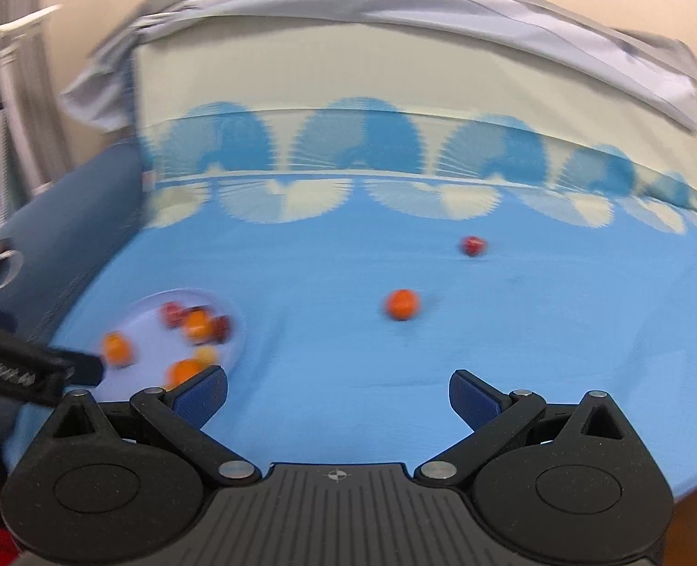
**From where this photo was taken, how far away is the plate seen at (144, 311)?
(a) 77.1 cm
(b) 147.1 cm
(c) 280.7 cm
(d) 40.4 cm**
d

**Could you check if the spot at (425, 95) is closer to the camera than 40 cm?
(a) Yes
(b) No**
b

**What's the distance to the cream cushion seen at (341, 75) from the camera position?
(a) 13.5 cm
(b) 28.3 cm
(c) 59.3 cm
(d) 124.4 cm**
c

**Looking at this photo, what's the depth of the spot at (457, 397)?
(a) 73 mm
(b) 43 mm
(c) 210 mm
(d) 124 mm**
d

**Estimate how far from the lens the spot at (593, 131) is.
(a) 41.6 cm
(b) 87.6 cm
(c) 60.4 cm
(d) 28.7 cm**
c

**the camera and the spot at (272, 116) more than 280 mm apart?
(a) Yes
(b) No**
a

